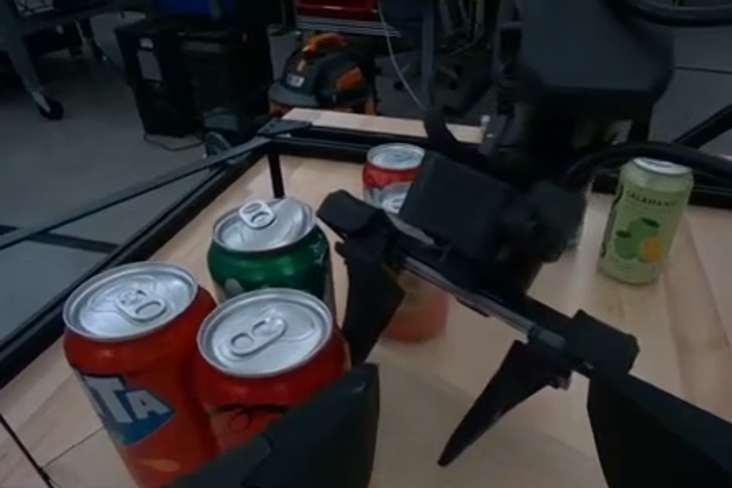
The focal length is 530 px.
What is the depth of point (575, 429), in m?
0.397
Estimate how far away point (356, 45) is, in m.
2.492
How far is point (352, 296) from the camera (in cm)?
29.5
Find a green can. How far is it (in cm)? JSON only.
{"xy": [657, 181], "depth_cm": 47.4}
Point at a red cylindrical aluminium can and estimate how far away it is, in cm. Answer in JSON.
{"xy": [274, 354], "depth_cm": 21.6}
